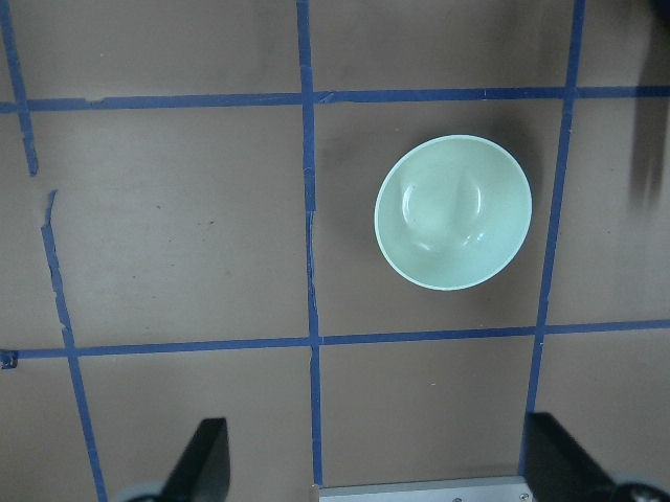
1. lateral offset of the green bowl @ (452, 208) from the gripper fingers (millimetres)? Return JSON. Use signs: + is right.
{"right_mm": 97}
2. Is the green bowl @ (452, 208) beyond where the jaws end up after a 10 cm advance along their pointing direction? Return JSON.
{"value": true}
